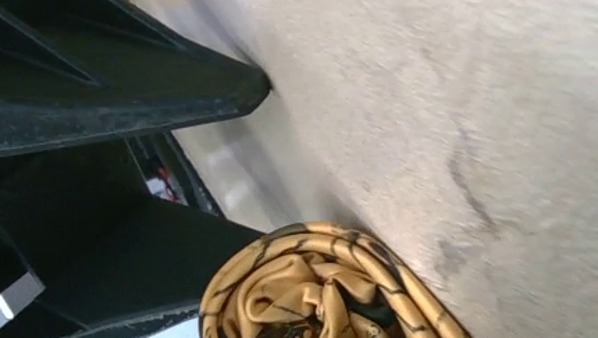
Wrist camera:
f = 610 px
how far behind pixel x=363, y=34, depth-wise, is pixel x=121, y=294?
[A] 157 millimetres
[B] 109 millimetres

B

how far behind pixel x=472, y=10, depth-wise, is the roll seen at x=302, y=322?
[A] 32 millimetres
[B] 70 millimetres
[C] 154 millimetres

B

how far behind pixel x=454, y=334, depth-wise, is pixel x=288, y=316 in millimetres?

28 millimetres

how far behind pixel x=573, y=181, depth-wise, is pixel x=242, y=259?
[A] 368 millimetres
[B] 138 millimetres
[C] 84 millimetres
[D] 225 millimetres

C

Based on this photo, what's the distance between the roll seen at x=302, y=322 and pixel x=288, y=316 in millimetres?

3 millimetres

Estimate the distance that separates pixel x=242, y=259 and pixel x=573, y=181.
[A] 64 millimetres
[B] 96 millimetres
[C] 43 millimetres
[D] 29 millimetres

B

